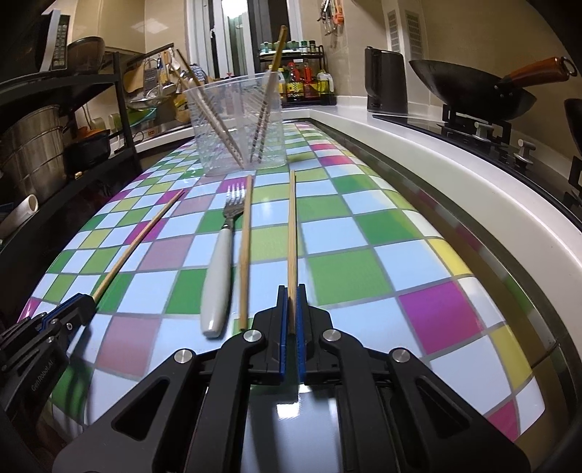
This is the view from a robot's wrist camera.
Any idea how far the spot at pixel <209, 103> is from the fork located at <222, 254> in m? 0.265 meters
How do the spot at pixel <299, 273> and the spot at pixel <165, 129> compare, which is closer to the camera? the spot at pixel <299, 273>
How far off is the spot at pixel <401, 106> from the spot at pixel <165, 129> in m? 1.429 meters
the depth at the spot at pixel <235, 52> in m? 1.114 meters
Can you tell how far the fork located at <222, 254> is from the camera in m? 0.160 meters
Give the depth of the spot at pixel <446, 115> relative to the camera. I need it in m. 0.442 meters
depth of the spot at pixel <317, 205>
I need it in m. 0.226 meters
